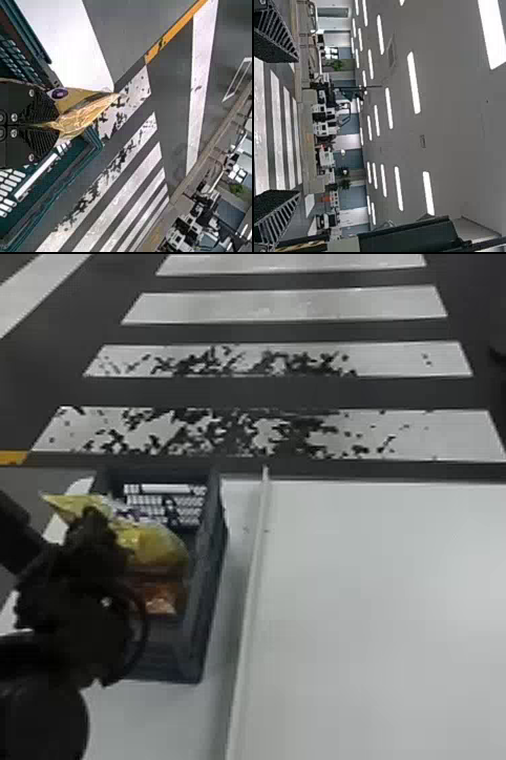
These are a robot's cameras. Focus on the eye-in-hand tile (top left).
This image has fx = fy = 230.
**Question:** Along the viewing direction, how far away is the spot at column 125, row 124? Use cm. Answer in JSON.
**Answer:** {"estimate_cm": 228.6}

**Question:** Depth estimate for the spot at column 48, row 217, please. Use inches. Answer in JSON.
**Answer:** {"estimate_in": 79.4}

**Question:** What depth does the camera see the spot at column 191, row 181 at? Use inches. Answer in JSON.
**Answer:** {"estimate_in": 251.9}

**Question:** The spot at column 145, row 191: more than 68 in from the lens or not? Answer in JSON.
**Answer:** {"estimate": true}

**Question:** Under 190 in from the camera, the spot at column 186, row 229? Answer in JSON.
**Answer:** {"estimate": false}

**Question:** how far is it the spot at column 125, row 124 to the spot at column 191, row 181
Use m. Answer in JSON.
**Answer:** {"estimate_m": 4.781}

